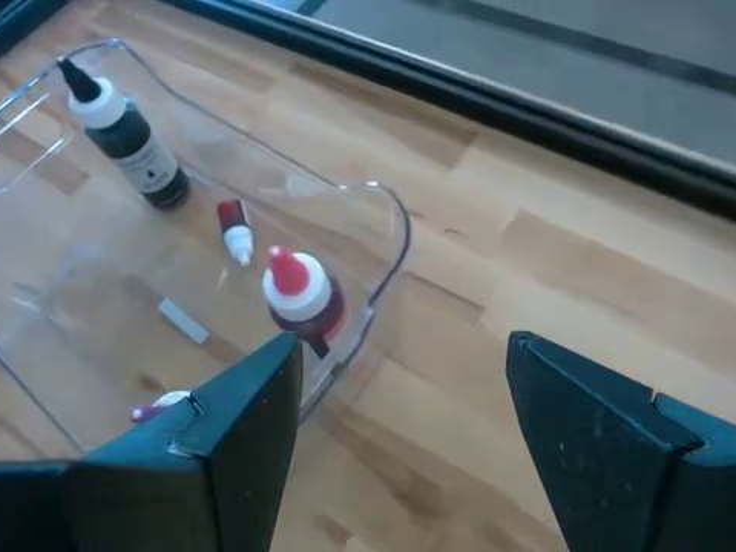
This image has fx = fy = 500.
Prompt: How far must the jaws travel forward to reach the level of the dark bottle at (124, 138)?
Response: 221 mm

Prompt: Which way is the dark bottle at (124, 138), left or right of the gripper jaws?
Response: left

